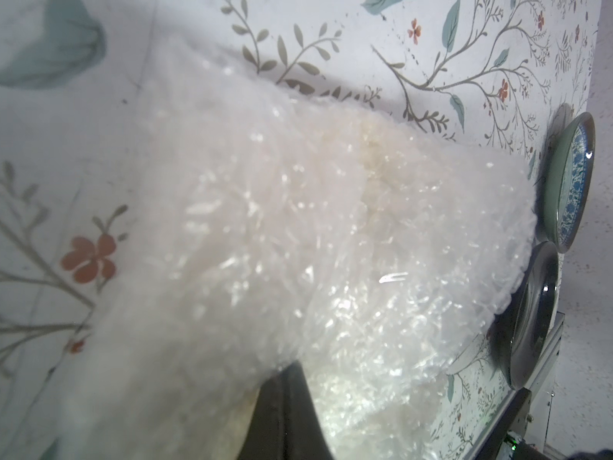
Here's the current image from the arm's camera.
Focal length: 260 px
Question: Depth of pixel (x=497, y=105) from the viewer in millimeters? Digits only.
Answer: 195

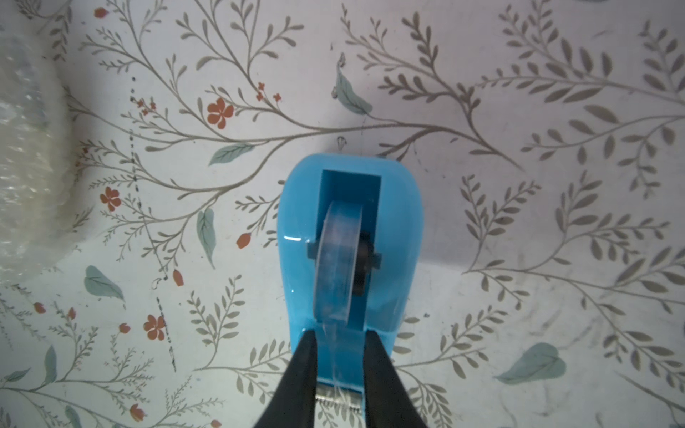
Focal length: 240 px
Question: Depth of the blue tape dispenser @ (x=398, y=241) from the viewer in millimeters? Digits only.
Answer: 83

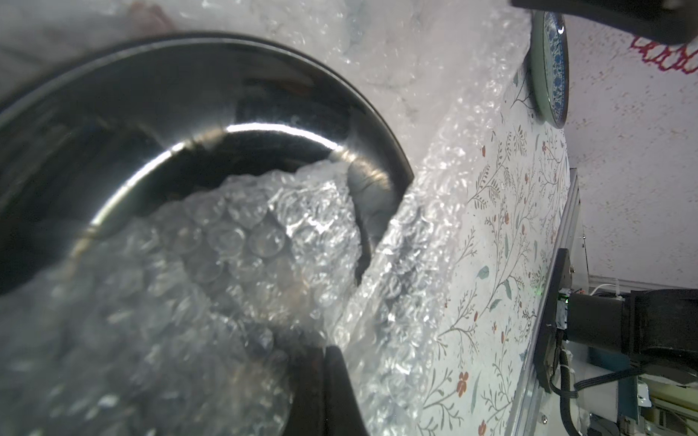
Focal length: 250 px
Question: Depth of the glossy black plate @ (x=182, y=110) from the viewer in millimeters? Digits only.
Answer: 69

